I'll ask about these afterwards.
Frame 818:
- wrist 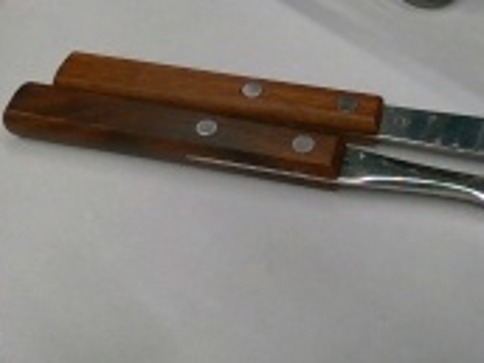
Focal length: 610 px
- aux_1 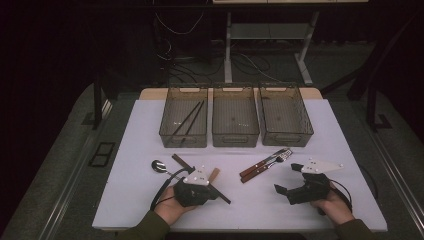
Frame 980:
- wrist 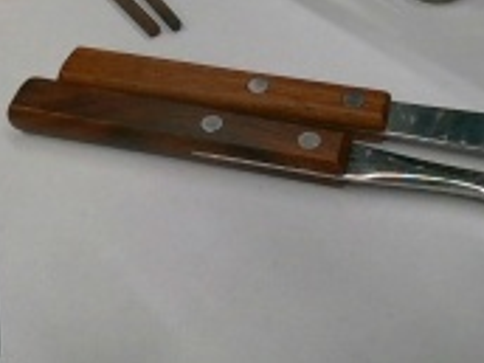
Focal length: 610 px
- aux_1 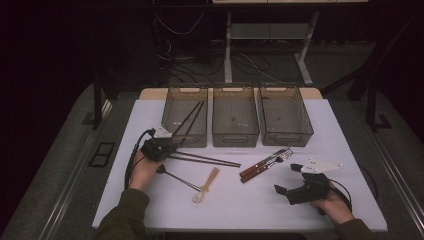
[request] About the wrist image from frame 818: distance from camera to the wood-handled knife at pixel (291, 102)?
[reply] 16.9 cm
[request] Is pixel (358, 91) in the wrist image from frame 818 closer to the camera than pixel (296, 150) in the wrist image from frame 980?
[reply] Nope
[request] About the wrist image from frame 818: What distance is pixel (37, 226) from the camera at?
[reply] 15.8 cm
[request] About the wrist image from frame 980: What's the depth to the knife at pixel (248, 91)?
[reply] 17.0 cm
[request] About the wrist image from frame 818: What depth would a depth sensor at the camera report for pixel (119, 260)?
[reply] 15.0 cm
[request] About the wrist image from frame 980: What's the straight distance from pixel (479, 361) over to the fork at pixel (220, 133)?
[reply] 8.2 cm
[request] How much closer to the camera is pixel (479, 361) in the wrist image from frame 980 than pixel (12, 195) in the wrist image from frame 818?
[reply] 3.8 cm
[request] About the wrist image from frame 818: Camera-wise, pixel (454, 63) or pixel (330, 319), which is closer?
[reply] Pixel (330, 319)
